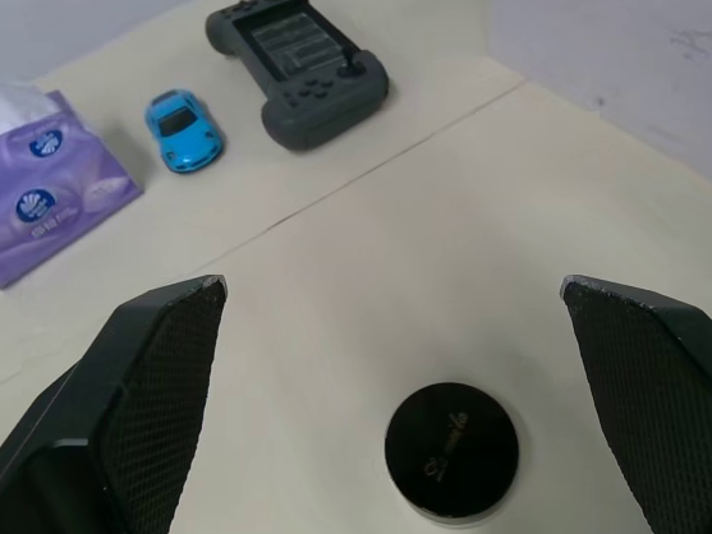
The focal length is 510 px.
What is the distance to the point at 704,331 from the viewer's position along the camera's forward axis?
70 millimetres

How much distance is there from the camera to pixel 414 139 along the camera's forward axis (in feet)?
1.10

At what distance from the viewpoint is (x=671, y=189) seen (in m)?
0.26

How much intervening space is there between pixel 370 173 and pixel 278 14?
203mm

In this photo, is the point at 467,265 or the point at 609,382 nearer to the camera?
the point at 609,382

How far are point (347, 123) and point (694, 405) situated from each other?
320mm

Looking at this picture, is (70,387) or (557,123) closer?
(70,387)

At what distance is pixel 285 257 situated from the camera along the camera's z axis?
0.988 feet

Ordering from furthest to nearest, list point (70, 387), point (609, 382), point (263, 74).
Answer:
point (263, 74) > point (609, 382) > point (70, 387)

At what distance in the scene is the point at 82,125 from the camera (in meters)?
0.35

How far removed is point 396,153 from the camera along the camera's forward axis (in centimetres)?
33.2

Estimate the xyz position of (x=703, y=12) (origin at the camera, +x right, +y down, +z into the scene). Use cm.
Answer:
(15.2, -11.1, 21.6)

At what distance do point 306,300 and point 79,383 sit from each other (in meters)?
0.22

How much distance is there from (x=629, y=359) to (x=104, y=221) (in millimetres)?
371

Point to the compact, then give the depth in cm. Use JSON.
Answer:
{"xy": [451, 450], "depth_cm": 19.1}

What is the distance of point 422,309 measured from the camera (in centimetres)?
25.6

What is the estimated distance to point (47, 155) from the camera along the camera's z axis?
1.092 ft

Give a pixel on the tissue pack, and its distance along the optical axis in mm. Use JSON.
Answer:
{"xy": [30, 197], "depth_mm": 331}

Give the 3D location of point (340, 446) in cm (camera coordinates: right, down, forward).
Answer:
(-0.7, 7.8, 22.2)
